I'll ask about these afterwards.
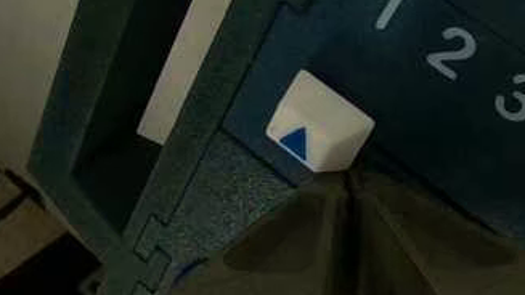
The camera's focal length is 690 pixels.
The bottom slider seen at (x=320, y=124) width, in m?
0.019 meters
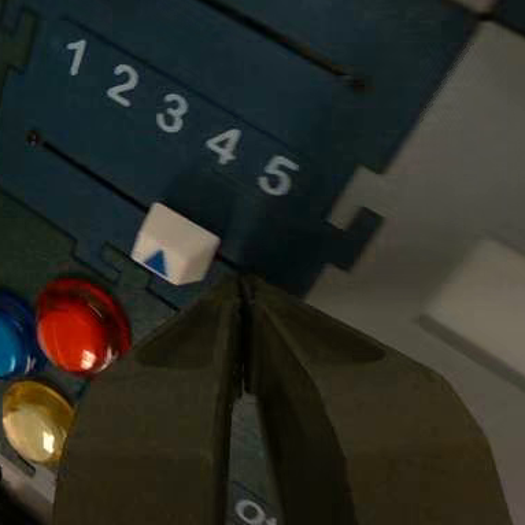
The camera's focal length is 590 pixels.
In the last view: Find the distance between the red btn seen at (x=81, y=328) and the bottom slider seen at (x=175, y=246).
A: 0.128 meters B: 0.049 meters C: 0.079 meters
B
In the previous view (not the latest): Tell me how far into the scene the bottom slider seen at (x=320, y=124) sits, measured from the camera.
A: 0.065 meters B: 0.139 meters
B
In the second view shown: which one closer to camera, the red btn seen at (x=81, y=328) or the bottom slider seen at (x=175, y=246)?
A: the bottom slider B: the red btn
A
